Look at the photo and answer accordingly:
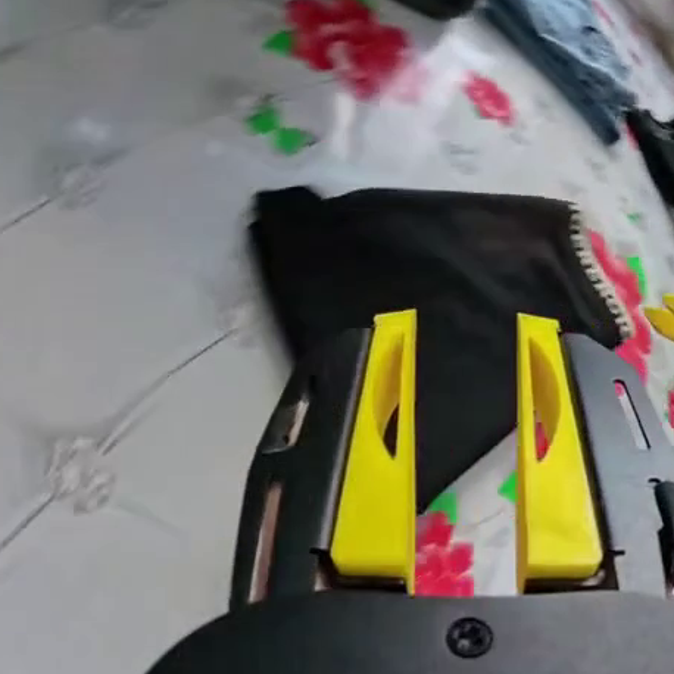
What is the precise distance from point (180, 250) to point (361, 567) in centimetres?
23.0

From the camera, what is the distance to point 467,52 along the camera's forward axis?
0.454 metres

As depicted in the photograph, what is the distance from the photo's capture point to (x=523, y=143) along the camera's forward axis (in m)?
0.452

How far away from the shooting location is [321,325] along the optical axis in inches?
10.78

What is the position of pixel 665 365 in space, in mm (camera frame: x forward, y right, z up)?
(484, 485, -50)

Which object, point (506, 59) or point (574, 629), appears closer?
point (574, 629)

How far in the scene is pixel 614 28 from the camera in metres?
1.010

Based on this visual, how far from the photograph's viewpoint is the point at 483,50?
47.4 cm

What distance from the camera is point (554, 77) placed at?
54.5cm

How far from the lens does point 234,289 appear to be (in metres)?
0.262

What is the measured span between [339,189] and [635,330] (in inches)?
17.34

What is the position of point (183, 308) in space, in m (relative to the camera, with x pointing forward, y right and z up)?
(0.246, -0.092, 0.016)

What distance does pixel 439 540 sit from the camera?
272 millimetres

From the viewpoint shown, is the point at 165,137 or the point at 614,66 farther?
the point at 614,66

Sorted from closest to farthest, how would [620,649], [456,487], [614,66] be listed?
[620,649]
[456,487]
[614,66]

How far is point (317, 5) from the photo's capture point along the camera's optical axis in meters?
0.354

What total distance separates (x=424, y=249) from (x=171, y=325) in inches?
7.55

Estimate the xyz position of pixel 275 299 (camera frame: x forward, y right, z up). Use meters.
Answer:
(0.271, -0.040, 0.024)

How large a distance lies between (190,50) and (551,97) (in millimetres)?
544

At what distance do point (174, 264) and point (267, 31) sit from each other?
235 millimetres

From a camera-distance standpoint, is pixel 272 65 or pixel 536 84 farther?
pixel 536 84

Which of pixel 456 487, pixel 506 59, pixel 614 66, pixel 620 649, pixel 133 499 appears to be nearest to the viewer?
pixel 620 649

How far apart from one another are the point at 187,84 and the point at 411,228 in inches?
8.17
